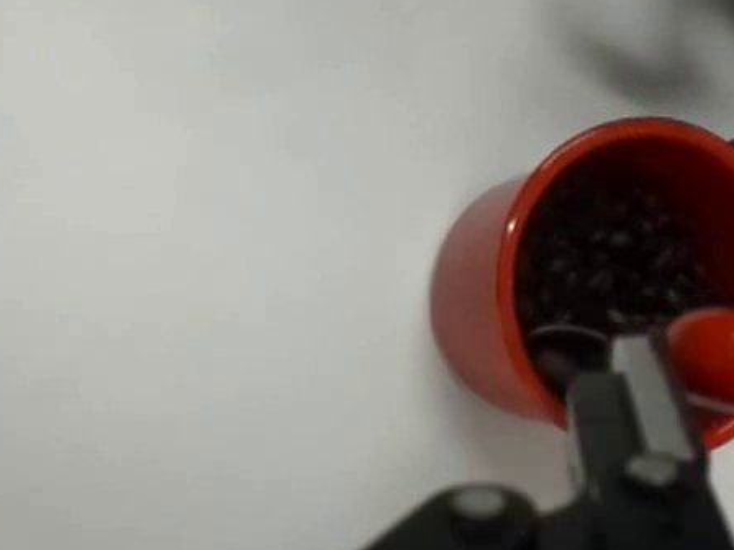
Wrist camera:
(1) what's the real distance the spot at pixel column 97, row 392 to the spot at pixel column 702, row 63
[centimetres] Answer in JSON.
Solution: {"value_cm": 22.9}
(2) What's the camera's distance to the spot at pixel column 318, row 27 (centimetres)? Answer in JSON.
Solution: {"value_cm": 38.1}
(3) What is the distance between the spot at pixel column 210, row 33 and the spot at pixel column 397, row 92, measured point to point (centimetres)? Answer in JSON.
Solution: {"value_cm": 6.0}
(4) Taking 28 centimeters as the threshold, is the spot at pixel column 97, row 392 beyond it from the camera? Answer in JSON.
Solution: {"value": true}
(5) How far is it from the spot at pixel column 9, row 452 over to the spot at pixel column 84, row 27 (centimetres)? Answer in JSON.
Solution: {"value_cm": 12.5}
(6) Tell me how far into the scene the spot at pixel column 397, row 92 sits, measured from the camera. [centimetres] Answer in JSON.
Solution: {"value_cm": 38.6}
